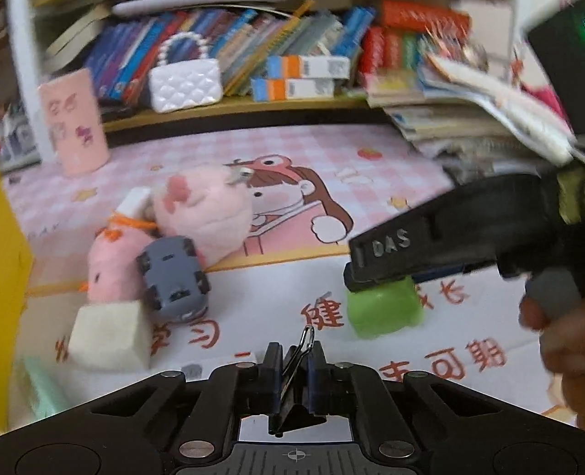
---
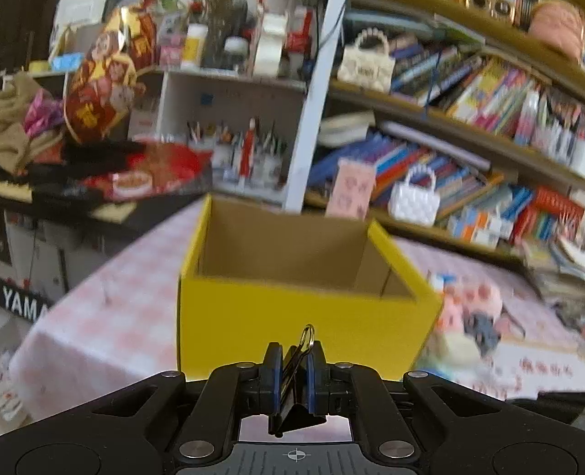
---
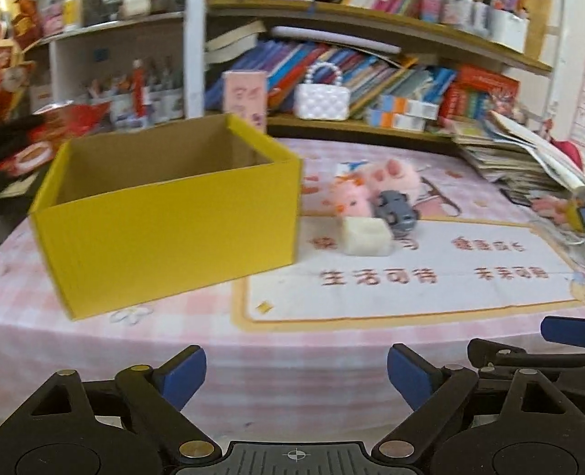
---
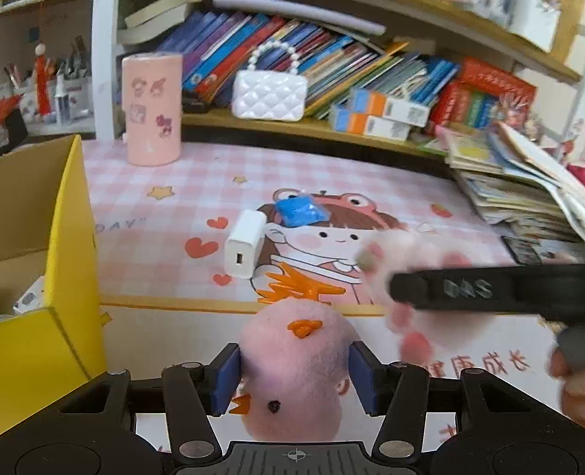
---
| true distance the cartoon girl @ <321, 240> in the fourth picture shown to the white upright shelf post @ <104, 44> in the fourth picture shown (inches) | 18.8 |
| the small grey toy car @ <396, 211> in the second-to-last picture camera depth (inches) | 16.1 |
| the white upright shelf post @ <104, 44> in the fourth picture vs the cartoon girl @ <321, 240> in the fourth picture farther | white upright shelf post |
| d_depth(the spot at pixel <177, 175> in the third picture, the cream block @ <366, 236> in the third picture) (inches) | 3.4 |
